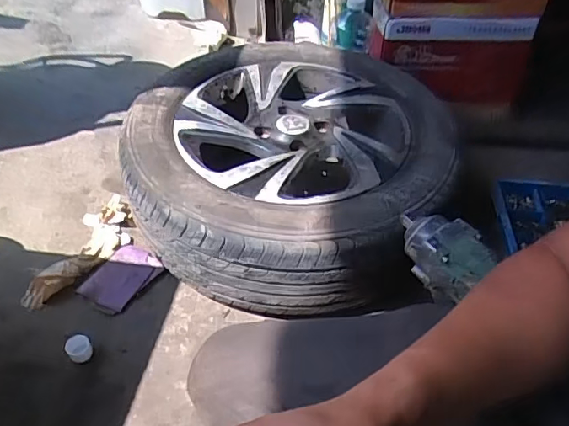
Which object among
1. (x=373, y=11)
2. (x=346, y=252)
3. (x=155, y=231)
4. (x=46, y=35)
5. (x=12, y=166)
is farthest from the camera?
(x=46, y=35)

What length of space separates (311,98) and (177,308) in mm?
500

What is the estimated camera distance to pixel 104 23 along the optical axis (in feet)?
5.64

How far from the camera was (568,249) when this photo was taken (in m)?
0.38

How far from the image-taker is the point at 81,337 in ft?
2.66

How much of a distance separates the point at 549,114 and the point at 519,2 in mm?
301

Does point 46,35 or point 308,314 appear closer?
point 308,314

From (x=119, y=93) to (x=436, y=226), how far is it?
1024 mm

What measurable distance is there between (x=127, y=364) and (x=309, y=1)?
4.226 ft

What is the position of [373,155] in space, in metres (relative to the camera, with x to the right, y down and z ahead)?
(0.160, -0.102, 0.901)

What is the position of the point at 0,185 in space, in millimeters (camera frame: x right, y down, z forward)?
(-614, -57, 1095)

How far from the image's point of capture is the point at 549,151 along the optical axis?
48.14 inches

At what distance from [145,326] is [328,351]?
47.6 centimetres

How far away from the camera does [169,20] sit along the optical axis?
5.416ft

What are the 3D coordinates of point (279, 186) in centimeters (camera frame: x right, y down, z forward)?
(-0.8, -4.3, 83.3)

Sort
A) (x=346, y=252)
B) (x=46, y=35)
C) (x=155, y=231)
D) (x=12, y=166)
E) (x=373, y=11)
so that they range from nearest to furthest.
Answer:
(x=346, y=252) < (x=155, y=231) < (x=12, y=166) < (x=373, y=11) < (x=46, y=35)

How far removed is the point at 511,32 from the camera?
1.22 metres

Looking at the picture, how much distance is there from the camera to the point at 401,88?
1.08m

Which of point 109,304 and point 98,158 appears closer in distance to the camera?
point 109,304

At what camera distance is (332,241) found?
2.441 feet

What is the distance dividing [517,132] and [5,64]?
143.7 cm

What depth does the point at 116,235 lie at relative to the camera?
3.250 feet

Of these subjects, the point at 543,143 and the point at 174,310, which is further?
the point at 543,143
